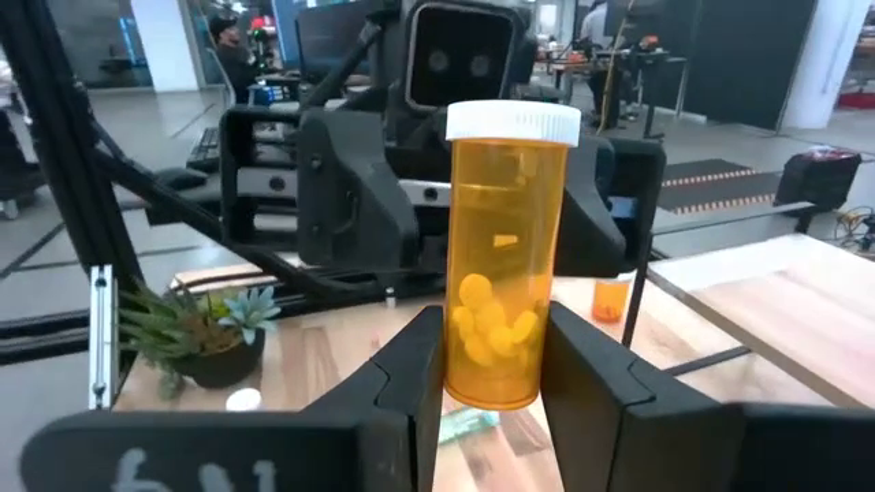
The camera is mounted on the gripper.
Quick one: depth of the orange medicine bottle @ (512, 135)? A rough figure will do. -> It's 3 in away.
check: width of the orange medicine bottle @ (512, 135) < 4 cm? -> yes
